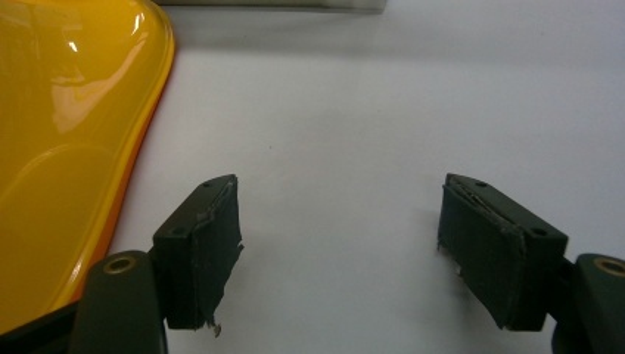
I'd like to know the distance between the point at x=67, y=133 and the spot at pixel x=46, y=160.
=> 0.016 m
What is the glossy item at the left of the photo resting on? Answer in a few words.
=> A white surface
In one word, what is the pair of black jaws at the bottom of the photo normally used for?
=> Gripping
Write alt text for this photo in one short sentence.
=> Two worn black gripper fingers are open above a white surface, with a shiny yellow-orange object at the left.
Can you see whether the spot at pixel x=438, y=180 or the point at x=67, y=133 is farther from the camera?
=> the point at x=67, y=133
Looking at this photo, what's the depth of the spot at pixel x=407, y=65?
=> 0.155 m
